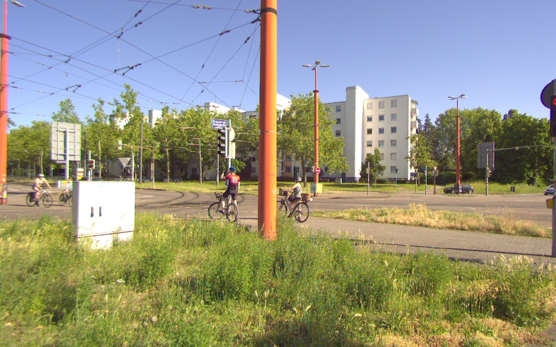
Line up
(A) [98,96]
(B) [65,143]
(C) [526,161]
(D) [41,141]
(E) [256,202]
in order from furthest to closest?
(D) [41,141]
(C) [526,161]
(A) [98,96]
(B) [65,143]
(E) [256,202]

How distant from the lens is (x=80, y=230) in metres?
6.57

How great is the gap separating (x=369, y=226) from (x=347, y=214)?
2.78m

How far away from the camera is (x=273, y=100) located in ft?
25.4

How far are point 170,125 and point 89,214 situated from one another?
56016mm

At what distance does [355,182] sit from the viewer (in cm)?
6203

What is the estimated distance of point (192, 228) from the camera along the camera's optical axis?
308 inches

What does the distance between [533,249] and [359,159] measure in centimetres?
5548

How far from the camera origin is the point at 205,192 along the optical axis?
107 ft

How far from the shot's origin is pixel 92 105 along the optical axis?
51.1 metres

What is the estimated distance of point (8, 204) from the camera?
61.4ft

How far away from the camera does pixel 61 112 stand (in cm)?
5534

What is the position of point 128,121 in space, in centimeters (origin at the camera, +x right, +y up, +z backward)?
(-2097, 700, -4596)

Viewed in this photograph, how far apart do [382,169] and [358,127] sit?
10.5m

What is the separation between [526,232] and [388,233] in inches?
162

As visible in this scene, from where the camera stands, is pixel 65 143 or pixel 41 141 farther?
pixel 41 141

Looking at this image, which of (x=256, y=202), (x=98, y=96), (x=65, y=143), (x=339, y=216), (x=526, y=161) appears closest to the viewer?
(x=256, y=202)

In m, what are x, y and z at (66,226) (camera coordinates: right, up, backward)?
(-4.05, -0.99, -6.30)

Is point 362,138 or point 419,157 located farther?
point 362,138

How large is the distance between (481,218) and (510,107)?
83.6 metres

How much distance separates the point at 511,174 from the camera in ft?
190

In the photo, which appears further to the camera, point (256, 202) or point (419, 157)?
point (419, 157)

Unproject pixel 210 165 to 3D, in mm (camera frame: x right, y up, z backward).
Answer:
(-15665, 1714, -75337)
